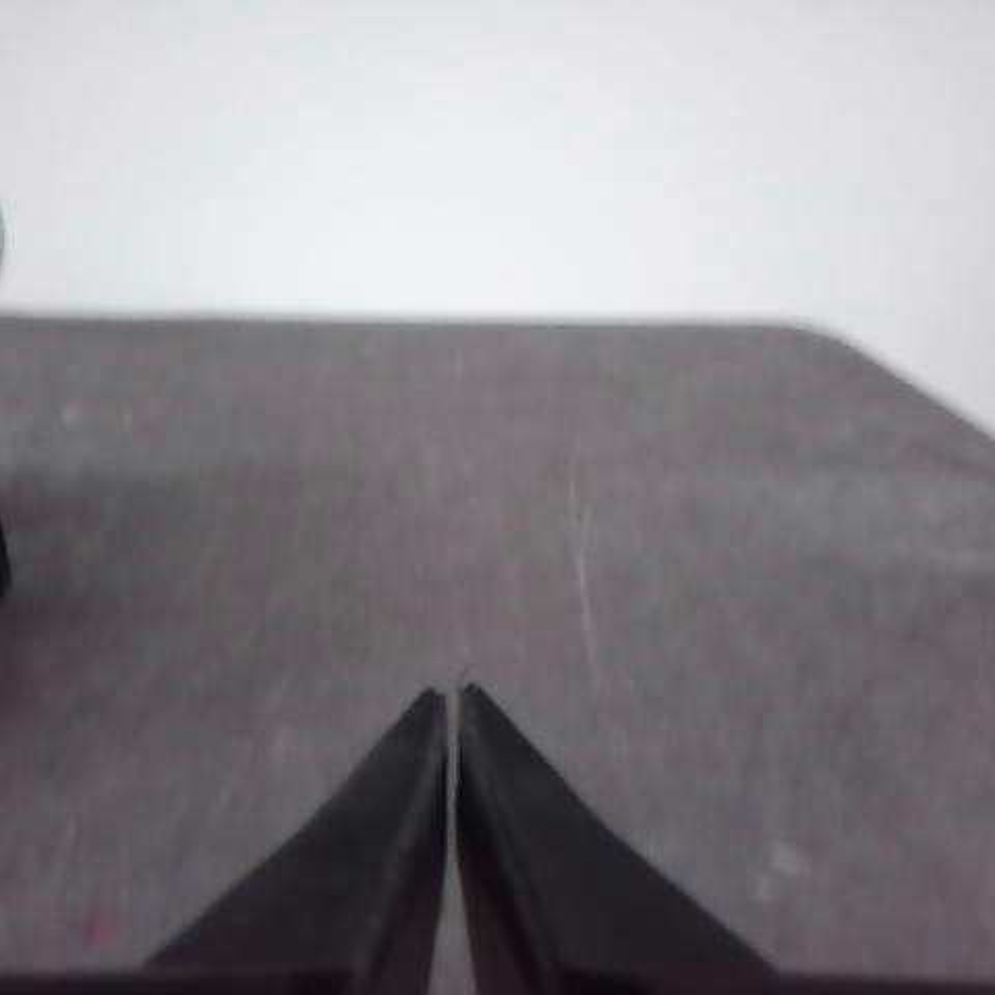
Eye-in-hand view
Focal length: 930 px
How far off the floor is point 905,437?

0.0 inches

